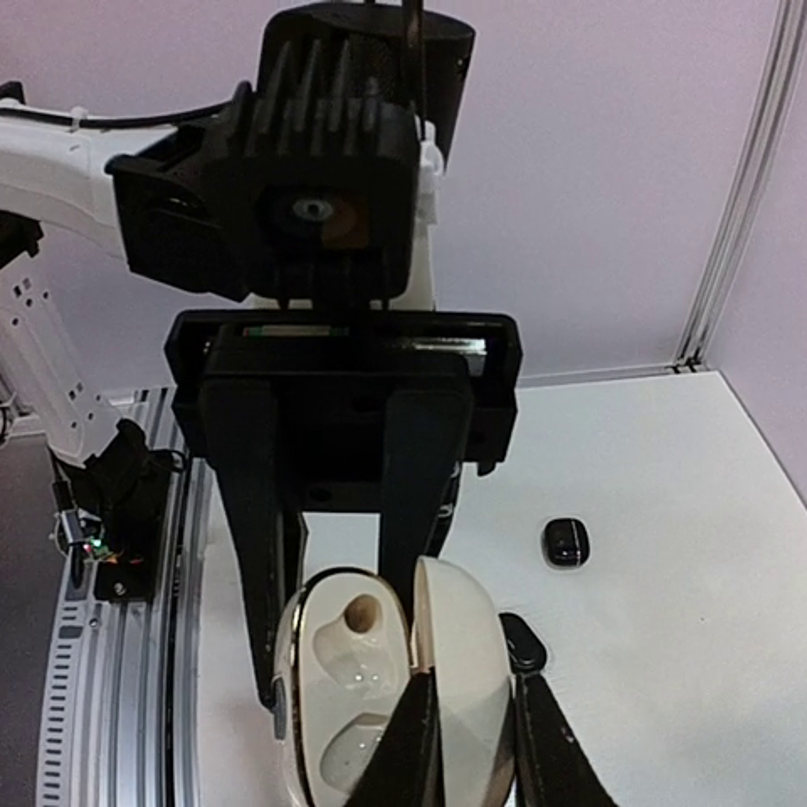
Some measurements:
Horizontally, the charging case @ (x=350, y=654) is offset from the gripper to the left.
